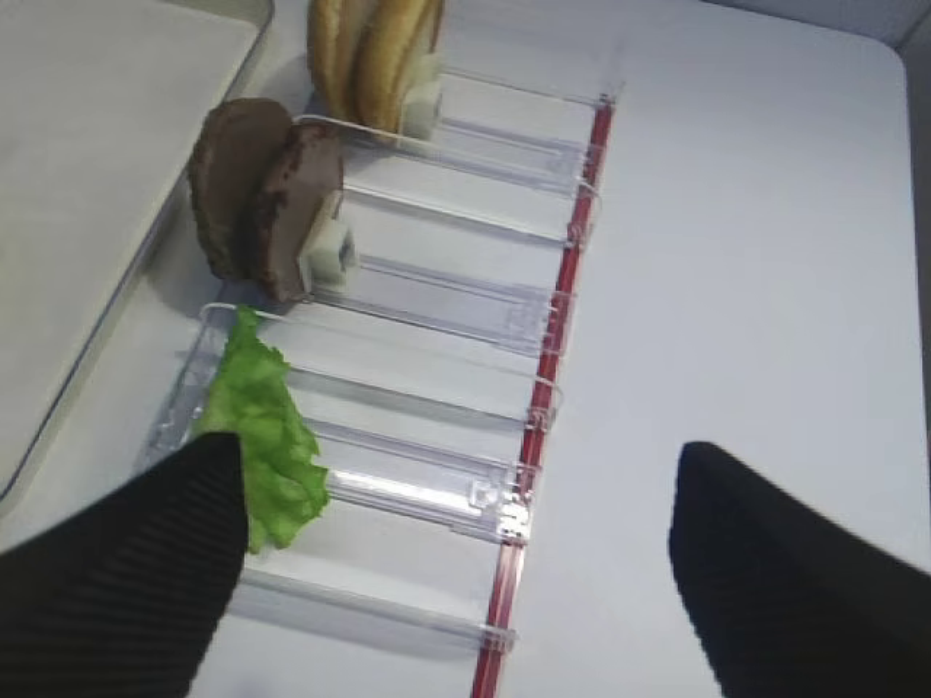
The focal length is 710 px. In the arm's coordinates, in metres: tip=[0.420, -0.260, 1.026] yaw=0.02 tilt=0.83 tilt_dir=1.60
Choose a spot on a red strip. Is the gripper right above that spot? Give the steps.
Red strip: pixel (531, 451)
Spot straight below the gripper: (463, 598)
Gap right in the image ≈ 0.034 m
Gap up in the image ≈ 0.070 m
Image right, in the arm's axes = (cos(yaw), sin(yaw)) = (cos(0.02), sin(0.02)) = (1.000, 0.020)
Image up, in the arm's axes = (-sin(yaw), cos(yaw)) = (-0.020, 1.000)
Move = gap right × image right + gap up × image up = 0.034 × (1.000, 0.020) + 0.070 × (-0.020, 1.000) = (0.033, 0.071) m
Goal = tip + move = (0.420, -0.260) + (0.033, 0.071) = (0.453, -0.189) m
Length of the move = √(0.033² + 0.071²) = 0.078 m
Lined up (within 0.02 m)? 0.078 ≥ 0.02, so no
